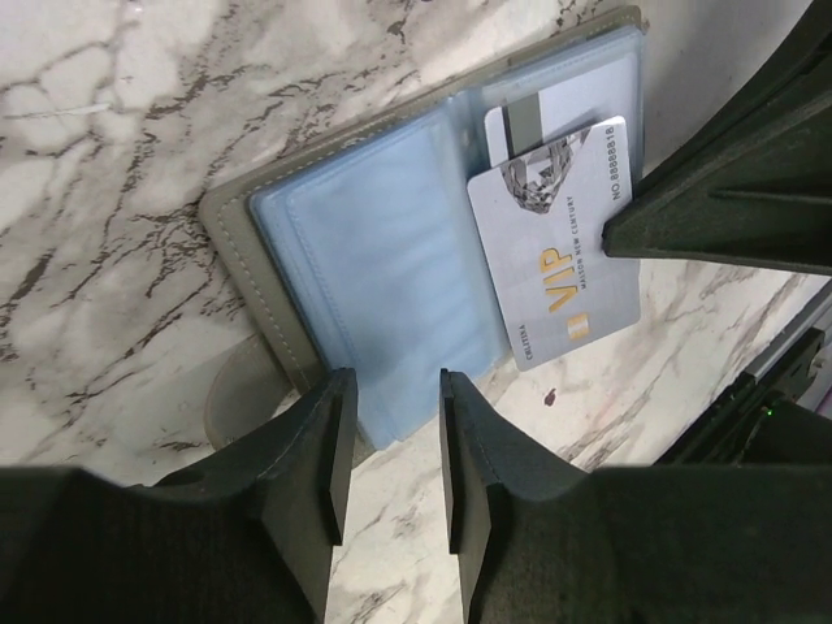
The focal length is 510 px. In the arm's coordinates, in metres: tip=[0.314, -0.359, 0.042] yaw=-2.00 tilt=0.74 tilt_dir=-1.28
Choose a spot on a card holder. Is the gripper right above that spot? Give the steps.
Card holder: at (347, 241)
Spot straight below the gripper: (378, 367)
Gap right in the image ≈ -0.008 m
Gap up in the image ≈ 0.042 m
Image right, in the arm's axes = (cos(yaw), sin(yaw)) = (cos(-2.00), sin(-2.00)) = (-0.416, -0.909)
Image up, in the arm's axes = (-sin(yaw), cos(yaw)) = (0.909, -0.416)
Move = gap right × image right + gap up × image up = -0.008 × (-0.416, -0.909) + 0.042 × (0.909, -0.416) = (0.042, -0.010) m
New position = tip + move = (0.314, -0.359) + (0.042, -0.010) = (0.356, -0.369) m
Distance to move = √(0.042² + (-0.010)²) = 0.043 m
Lined up (within 0.02 m)? 0.043 ≥ 0.02, so no
